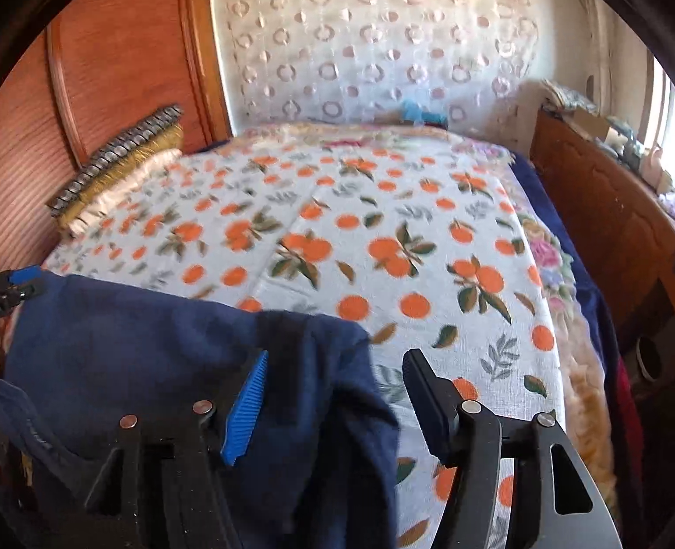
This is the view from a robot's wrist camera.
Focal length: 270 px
The camera sees the spot at [383, 145] at a depth of 41.1 inches.
The offset in depth of the spot at [313, 88] relative to the spot at [360, 267] is 59.8 inches.
Measured in 3D, the distance from the spot at [405, 478] to the spot at [383, 145] is 45.3 inches.
